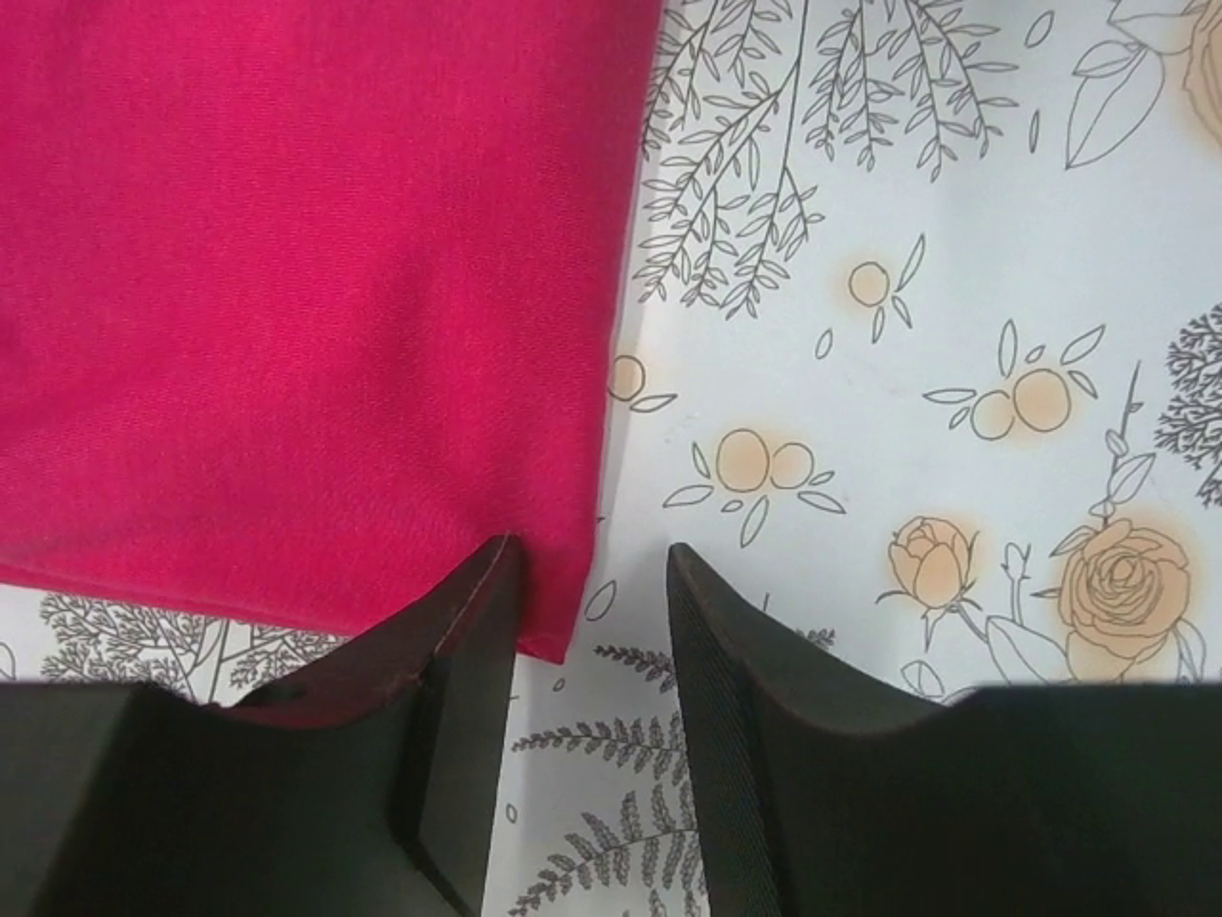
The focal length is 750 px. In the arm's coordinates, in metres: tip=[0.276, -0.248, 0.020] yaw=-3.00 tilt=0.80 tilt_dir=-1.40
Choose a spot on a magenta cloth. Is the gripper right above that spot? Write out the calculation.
Magenta cloth: at (312, 234)
Spot straight below the gripper: (589, 552)
Offset right in the picture ≈ -0.054 m
Offset up in the picture ≈ 0.062 m
Picture right, in the arm's axes = (cos(yaw), sin(yaw)) = (cos(-3.00), sin(-3.00)) = (-0.990, -0.141)
Picture up, in the arm's axes = (-sin(yaw), cos(yaw)) = (0.141, -0.990)
Move = offset right × picture right + offset up × picture up = -0.054 × (-0.990, -0.141) + 0.062 × (0.141, -0.990) = (0.062, -0.054) m
Goal = tip + move = (0.276, -0.248) + (0.062, -0.054) = (0.338, -0.302) m
Distance to move = √(0.062² + (-0.054)²) = 0.082 m
Lined up (within 0.02 m)? 0.082 ≥ 0.02, so no
